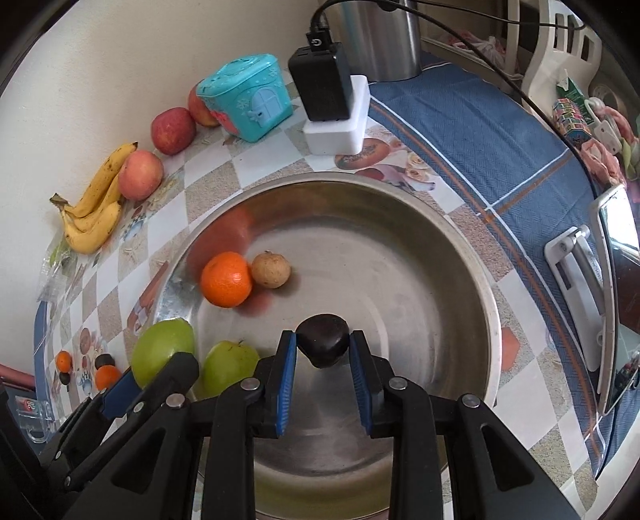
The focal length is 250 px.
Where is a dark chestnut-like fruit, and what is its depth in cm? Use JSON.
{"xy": [323, 346], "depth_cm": 11.6}
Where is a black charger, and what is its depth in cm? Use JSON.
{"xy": [322, 86], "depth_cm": 14.7}
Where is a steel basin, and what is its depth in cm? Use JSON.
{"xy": [472, 288], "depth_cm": 11.2}
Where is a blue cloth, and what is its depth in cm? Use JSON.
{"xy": [480, 132], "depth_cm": 17.8}
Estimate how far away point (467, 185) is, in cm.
16.4
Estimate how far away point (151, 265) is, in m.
0.223
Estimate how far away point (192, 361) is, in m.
0.117
